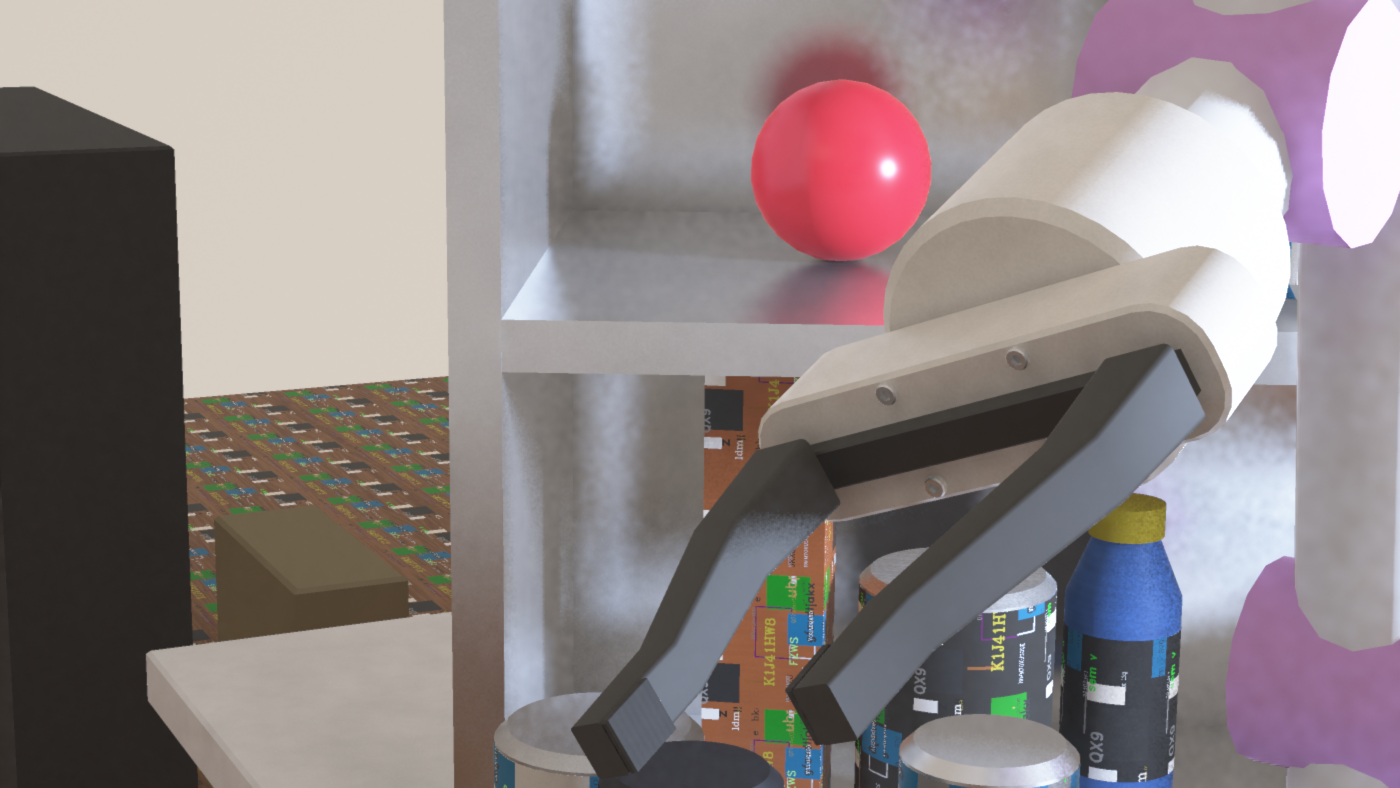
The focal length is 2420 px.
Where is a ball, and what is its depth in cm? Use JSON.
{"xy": [841, 170], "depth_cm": 86.2}
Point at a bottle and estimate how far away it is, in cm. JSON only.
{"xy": [1123, 651], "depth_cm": 94.6}
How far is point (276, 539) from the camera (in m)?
2.295
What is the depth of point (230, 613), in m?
2.351
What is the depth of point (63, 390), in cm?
282.8
